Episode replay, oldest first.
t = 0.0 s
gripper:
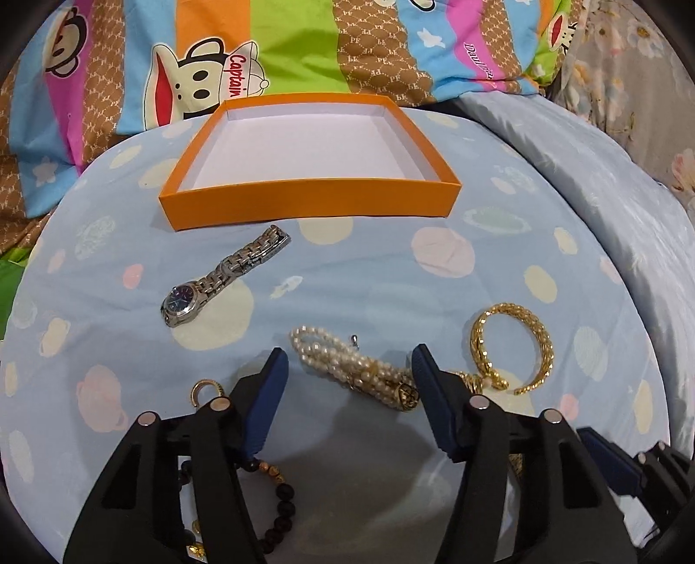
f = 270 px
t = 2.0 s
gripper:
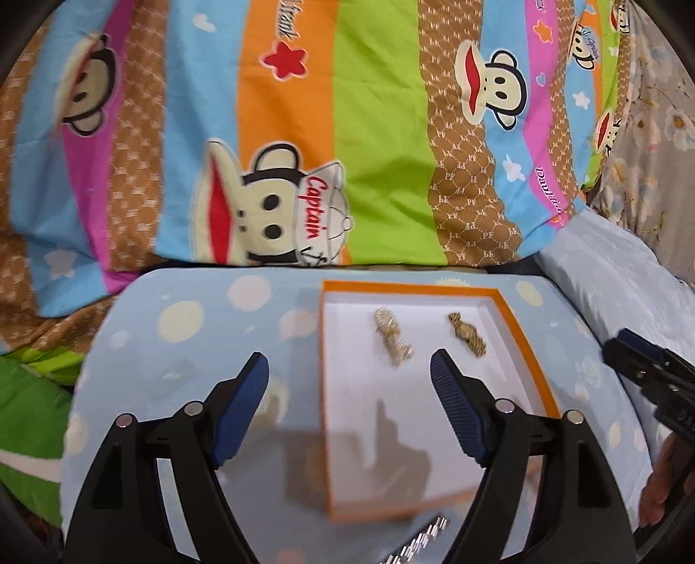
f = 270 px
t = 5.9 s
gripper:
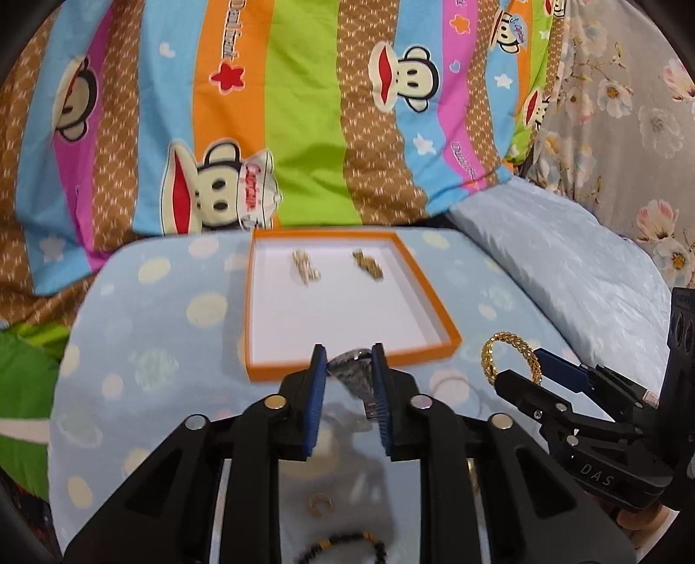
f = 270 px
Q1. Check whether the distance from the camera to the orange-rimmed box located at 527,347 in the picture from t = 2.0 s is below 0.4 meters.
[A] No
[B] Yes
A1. B

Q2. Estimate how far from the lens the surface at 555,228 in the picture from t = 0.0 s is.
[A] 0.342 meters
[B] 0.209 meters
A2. B

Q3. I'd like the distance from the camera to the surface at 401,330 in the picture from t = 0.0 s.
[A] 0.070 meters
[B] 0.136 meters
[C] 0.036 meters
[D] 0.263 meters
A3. B

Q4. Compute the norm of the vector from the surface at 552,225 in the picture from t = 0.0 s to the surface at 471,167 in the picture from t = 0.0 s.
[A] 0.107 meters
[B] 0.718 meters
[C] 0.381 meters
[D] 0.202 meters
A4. A

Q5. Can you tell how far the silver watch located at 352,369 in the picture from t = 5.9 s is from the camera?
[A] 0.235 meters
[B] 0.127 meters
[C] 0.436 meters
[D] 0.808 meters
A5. B

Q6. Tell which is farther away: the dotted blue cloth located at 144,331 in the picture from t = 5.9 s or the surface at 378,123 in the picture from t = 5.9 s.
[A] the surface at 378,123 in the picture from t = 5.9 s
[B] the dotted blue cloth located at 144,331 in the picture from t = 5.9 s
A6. A

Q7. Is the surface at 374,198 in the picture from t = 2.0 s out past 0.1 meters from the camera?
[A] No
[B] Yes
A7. B

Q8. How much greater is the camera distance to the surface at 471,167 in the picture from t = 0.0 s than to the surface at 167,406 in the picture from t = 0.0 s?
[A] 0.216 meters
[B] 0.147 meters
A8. B

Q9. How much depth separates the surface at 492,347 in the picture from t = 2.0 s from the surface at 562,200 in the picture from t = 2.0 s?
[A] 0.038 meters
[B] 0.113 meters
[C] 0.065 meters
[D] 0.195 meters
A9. D

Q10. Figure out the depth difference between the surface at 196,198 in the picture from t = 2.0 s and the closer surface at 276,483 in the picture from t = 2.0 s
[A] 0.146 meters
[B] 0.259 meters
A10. A

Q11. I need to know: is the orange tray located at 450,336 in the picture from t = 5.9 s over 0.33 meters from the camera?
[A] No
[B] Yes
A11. A

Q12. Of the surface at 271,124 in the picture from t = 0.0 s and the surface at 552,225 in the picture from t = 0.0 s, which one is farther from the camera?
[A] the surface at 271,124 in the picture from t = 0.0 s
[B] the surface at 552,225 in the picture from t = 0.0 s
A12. A

